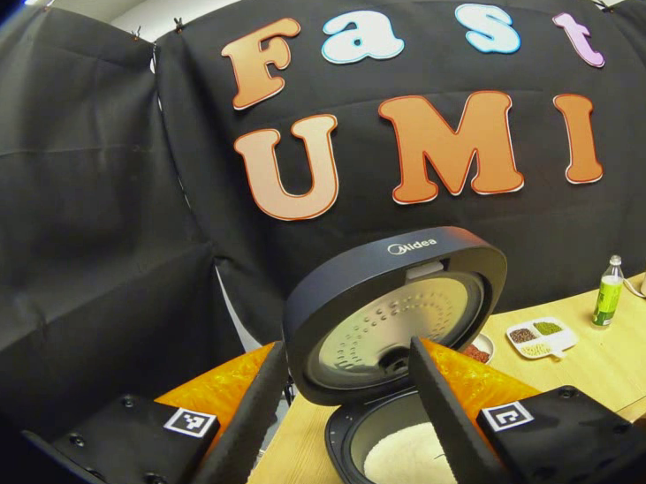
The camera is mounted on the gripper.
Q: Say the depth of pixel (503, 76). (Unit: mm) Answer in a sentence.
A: The distance from the camera to pixel (503, 76) comes out to 487 mm.
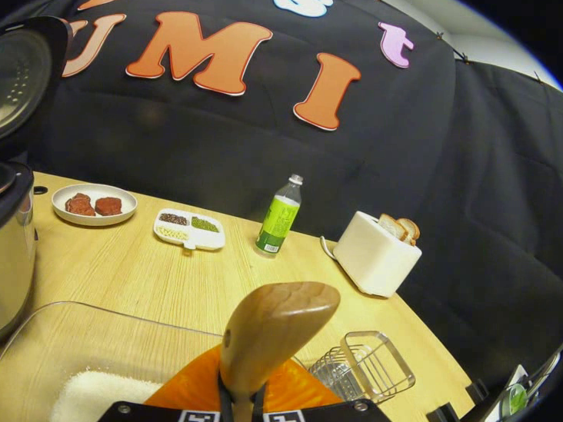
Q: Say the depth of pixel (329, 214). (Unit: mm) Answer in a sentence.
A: The distance from the camera to pixel (329, 214) comes out to 857 mm.
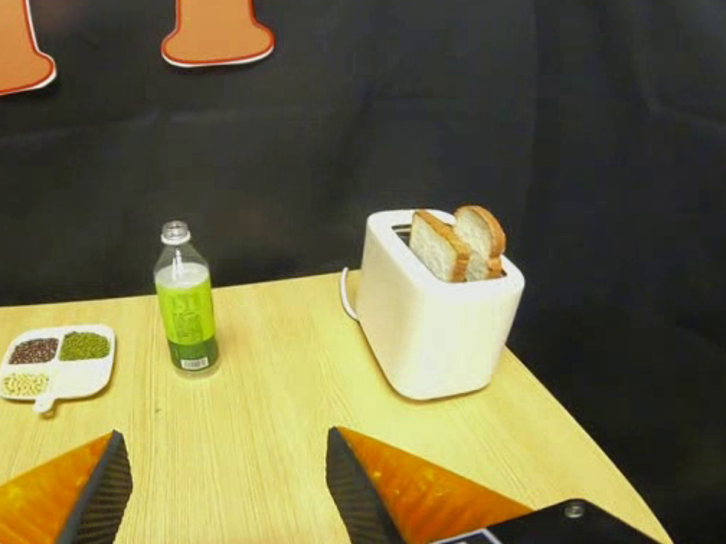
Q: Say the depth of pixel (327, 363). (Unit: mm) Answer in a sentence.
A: The distance from the camera to pixel (327, 363) comes out to 570 mm.
